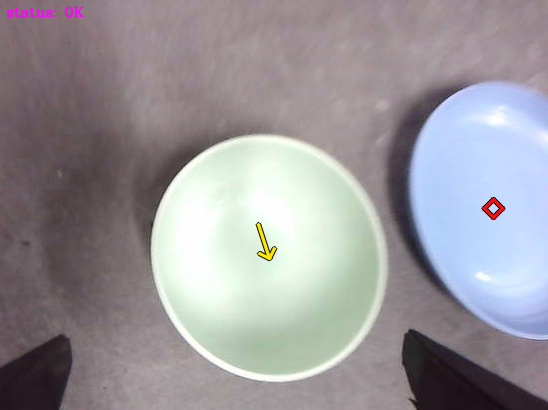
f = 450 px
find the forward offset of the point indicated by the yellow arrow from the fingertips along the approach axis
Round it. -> roughly 7 inches
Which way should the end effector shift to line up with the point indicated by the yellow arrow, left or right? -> right
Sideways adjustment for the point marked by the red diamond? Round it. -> right by 8 inches
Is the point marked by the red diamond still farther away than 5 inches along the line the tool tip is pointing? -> yes
